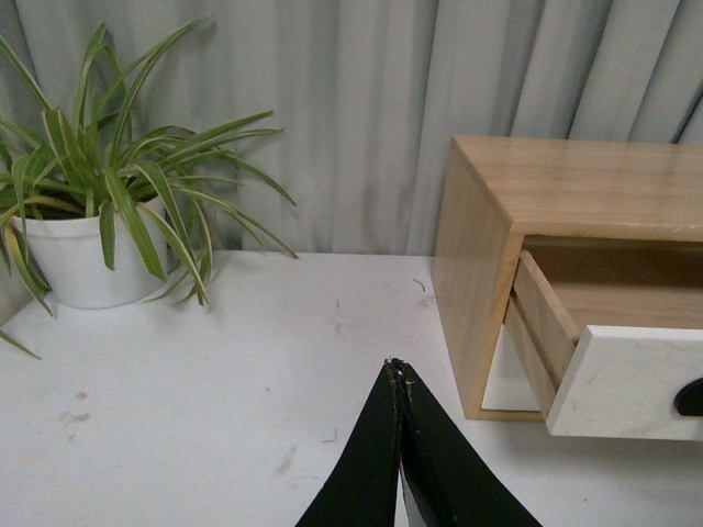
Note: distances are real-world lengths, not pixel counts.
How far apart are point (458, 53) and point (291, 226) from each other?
1.098 feet

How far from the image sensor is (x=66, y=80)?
1.817ft

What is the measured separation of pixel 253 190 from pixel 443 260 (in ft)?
0.964

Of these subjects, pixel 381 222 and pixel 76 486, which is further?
pixel 381 222

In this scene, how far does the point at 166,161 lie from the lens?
0.566 metres

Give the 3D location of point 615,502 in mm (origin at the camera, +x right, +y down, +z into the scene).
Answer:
(217, 191, 356)

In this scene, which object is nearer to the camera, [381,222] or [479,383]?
[479,383]

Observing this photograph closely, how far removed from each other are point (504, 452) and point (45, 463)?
39.9cm

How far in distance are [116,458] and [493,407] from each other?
34.1cm

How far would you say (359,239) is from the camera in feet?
2.278

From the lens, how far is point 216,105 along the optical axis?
0.590 metres

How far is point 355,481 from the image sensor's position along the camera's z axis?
6.4 cm

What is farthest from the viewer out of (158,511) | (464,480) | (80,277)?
(80,277)

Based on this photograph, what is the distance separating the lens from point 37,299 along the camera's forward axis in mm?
516

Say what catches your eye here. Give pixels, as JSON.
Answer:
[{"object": "potted plant", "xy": [93, 208]}]

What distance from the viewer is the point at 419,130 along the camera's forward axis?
1.926 ft

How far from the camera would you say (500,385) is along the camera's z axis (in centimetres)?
39.7

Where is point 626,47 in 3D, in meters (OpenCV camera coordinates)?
(0.323, -0.261, 0.509)
